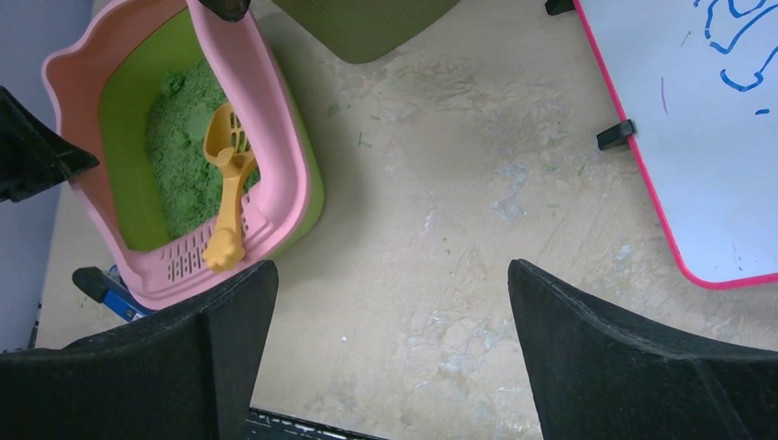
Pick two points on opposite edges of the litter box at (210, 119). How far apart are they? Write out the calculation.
Real size ≈ 26.7 cm
Edges: (73, 188), (284, 82)
Apparent size = √((284 - 73)² + (188 - 82)²) = 236 px
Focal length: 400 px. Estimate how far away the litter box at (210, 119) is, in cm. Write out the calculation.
Depth = focal length × real size / apparent size = 400 × 26.7 / 236 = 45.3 cm
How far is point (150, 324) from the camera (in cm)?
8.6
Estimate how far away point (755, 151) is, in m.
0.26
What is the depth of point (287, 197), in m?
0.39
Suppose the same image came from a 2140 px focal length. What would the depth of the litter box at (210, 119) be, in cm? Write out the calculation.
Depth = focal length × real size / apparent size = 2140 × 26.7 / 236 = 242.1 cm
